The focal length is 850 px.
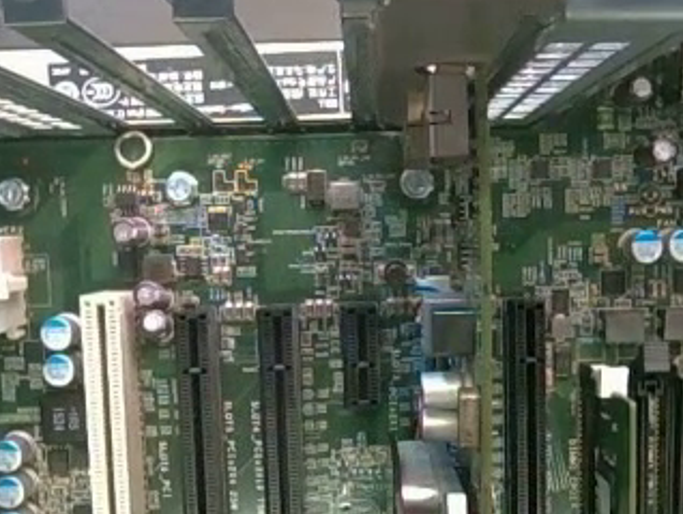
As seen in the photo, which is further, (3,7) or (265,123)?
(265,123)

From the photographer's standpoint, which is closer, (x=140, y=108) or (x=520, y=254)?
(x=140, y=108)

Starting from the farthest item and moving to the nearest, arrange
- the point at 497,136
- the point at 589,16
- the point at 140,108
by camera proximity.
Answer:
the point at 497,136 → the point at 140,108 → the point at 589,16

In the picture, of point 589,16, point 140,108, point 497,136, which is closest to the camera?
point 589,16

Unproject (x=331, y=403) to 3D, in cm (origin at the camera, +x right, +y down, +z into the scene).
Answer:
(-0.2, 3.7, 21.4)

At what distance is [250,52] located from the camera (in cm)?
12.9

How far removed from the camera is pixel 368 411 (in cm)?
21.4

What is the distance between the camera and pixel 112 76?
14.5 centimetres

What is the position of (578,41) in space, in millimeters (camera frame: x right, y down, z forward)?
(33, -30, 117)

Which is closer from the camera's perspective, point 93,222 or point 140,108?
point 140,108

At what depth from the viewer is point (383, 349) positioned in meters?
0.213

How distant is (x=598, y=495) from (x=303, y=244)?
99mm

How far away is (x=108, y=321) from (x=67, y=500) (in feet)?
0.164

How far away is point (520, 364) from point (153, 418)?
0.094 metres

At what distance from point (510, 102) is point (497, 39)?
0.057m

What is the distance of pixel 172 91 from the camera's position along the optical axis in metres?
0.170

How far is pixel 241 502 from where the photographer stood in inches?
8.46

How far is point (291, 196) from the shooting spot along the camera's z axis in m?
0.213

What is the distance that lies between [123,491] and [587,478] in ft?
0.383

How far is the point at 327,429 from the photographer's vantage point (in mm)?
214

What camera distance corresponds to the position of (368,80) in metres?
0.151

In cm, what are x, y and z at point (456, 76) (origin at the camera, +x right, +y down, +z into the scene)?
(1.8, -2.9, 13.6)

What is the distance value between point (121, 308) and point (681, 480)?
148 mm
